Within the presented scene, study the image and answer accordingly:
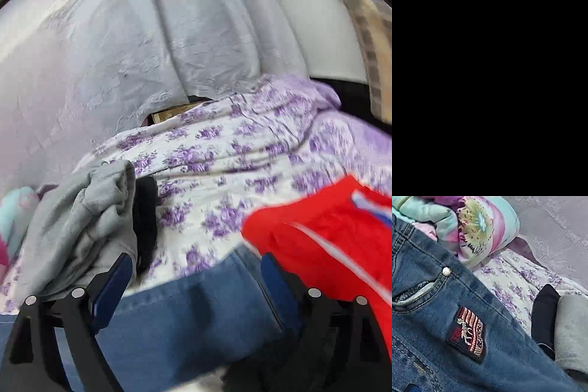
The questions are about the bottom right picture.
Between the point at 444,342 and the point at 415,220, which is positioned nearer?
the point at 444,342

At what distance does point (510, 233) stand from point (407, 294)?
40.1 centimetres

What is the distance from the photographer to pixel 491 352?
178 millimetres

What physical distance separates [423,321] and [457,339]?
30 millimetres

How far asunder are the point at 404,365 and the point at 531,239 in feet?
2.014

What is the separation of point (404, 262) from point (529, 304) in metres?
0.357

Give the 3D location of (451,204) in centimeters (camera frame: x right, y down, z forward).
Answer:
(-5.3, -12.2, 26.3)

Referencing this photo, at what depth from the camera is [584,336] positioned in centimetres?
34.9

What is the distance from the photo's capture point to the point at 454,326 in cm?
17.0

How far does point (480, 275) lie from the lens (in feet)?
1.256

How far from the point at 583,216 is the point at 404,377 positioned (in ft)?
2.178

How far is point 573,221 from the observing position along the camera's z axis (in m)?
0.607

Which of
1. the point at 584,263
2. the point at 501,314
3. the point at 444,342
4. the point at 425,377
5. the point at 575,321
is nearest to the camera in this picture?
the point at 425,377

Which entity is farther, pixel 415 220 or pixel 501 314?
pixel 415 220

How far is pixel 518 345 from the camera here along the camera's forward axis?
21.2cm

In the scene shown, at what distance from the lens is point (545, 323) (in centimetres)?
41.1

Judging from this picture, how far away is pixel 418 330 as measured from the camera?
15.0 centimetres

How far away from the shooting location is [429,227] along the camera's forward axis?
0.264 metres

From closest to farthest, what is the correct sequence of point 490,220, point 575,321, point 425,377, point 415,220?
point 425,377 < point 415,220 < point 490,220 < point 575,321

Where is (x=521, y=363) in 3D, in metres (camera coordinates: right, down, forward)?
(0.031, 0.068, 0.197)

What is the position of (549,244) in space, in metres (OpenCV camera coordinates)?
(0.189, -0.164, 0.654)

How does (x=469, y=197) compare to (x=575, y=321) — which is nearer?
(x=469, y=197)
